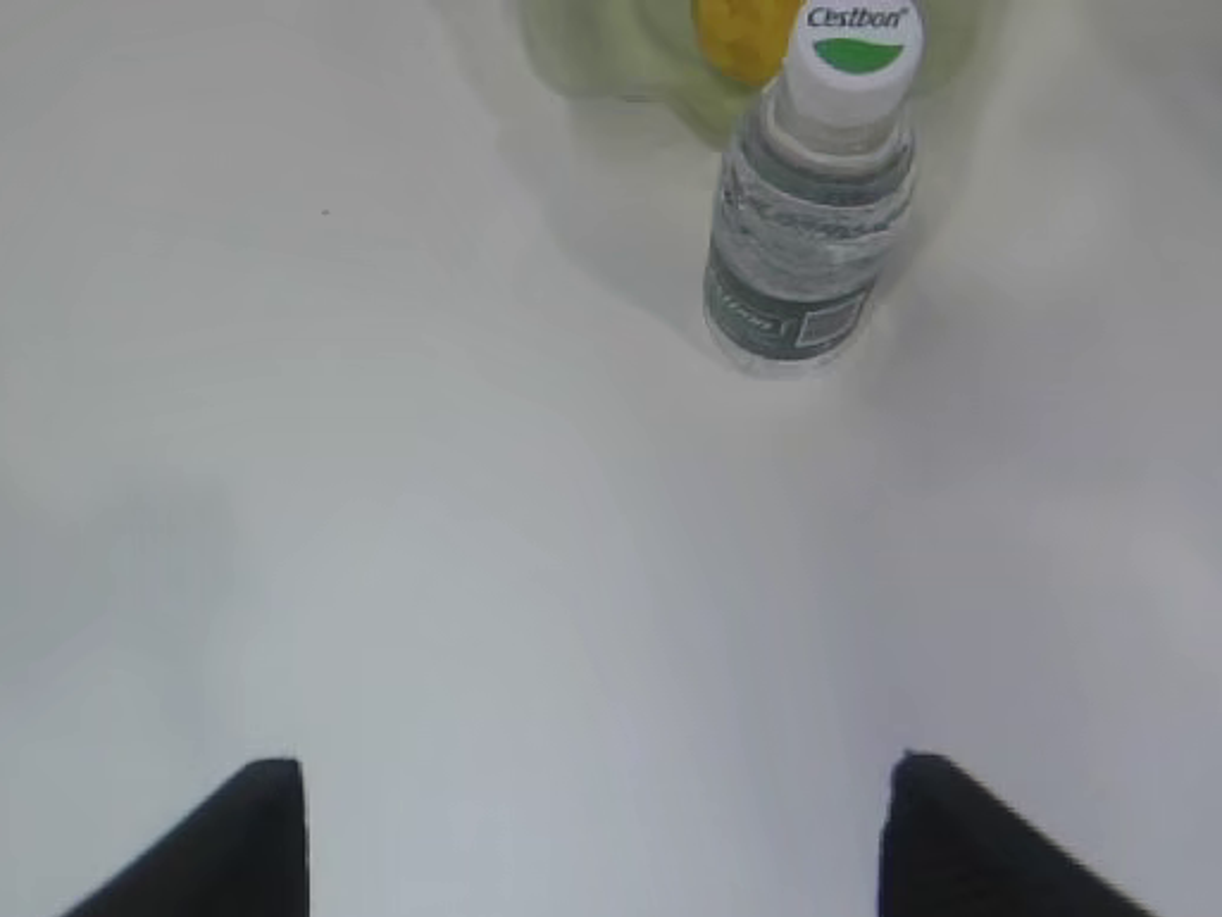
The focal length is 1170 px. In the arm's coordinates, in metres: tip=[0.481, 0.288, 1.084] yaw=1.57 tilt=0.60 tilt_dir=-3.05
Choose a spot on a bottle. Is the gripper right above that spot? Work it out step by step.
Bottle: at (815, 189)
Spot straight below the gripper: (633, 816)
Offset right in the image ≈ 0.054 m
Offset up in the image ≈ 0.172 m
Image right, in the arm's axes = (cos(yaw), sin(yaw)) = (cos(1.57), sin(1.57)) = (0.001, 1.000)
Image up, in the arm's axes = (-sin(yaw), cos(yaw)) = (-1.000, 0.001)
Move = offset right · image right + offset up · image up = 0.054 · (0.001, 1.000) + 0.172 · (-1.000, 0.001) = (-0.172, 0.054) m
Goal = tip + move = (0.481, 0.288) + (-0.172, 0.054) = (0.309, 0.342) m
Length of the move = √((-0.172)² + 0.054²) = 0.180 m
Lined up (within 0.02 m)? 0.180 ≥ 0.02, so no
